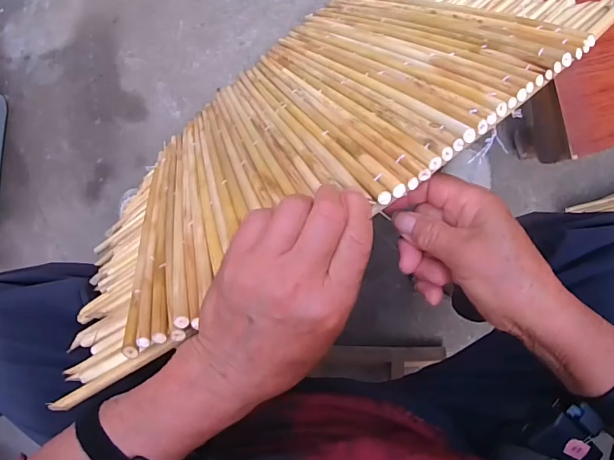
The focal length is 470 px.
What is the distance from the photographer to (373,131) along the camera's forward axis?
32.9 centimetres

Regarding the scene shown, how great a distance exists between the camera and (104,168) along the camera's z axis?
73.6 centimetres

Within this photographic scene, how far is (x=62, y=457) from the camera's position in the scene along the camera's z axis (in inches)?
9.64

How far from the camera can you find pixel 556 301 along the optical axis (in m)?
0.245

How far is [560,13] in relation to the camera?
0.306 meters

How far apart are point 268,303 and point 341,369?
1.816ft

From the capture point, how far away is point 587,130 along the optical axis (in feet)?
1.625

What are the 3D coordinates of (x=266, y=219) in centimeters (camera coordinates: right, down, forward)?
(-2.1, -0.6, 25.1)

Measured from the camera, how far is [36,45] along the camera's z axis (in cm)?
70.8

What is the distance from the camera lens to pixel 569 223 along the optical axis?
0.386 meters

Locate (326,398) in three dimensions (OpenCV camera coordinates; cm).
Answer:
(1.7, 14.1, 37.0)

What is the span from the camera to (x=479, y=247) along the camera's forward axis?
0.842 feet

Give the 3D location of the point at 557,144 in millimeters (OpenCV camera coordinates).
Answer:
(318, -94, 526)

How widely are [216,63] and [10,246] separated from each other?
0.528m
